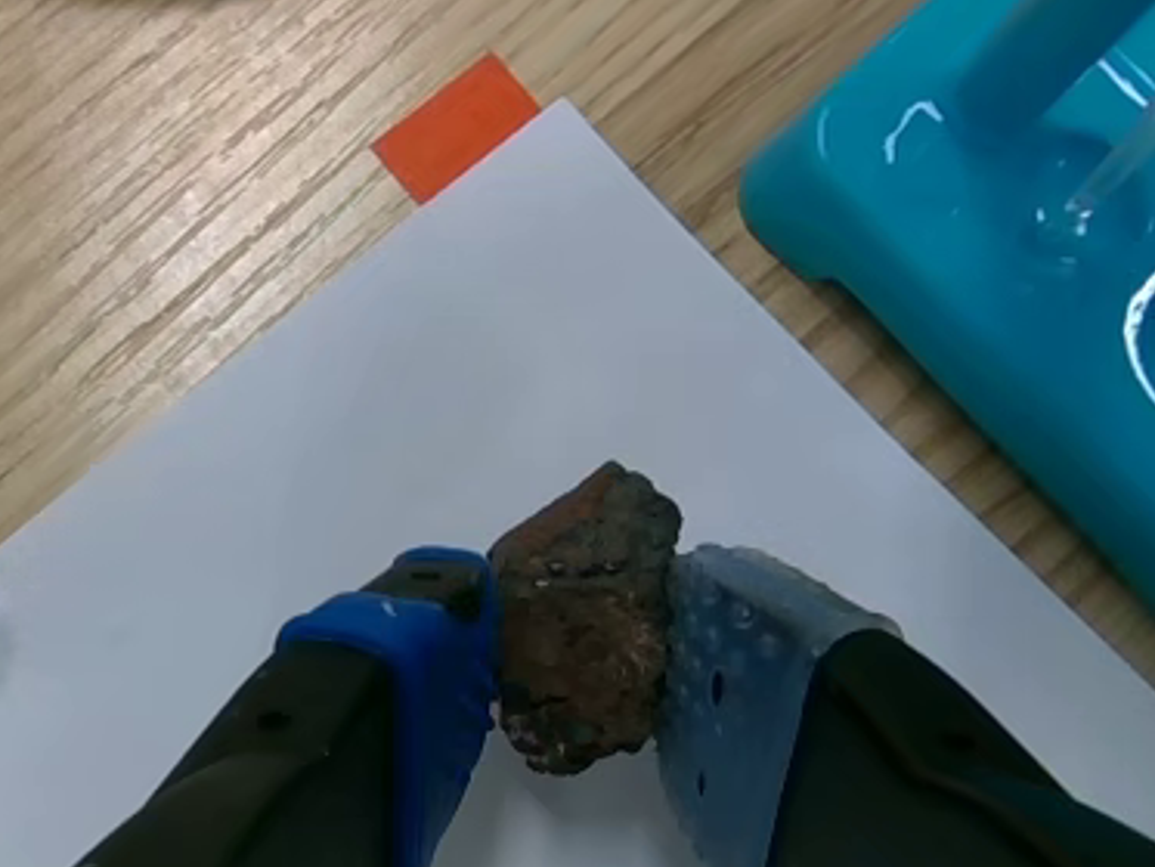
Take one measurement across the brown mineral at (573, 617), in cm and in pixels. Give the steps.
True size ≈ 1.8 cm
Edges: (500, 611), (666, 626)
Size in the image = √((666 - 500)² + (626 - 611)²) = 167 px
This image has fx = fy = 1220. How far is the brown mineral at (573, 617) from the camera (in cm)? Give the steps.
Distance from the camera = focal length × true size / size in the image = 1220 × 1.8 / 167 = 13.1 cm
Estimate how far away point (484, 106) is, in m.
0.143
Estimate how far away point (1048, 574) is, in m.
0.137
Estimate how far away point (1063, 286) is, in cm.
12.8
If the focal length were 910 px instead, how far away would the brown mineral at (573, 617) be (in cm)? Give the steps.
Distance from the camera = focal length × true size / size in the image = 910 × 1.8 / 167 = 9.8 cm
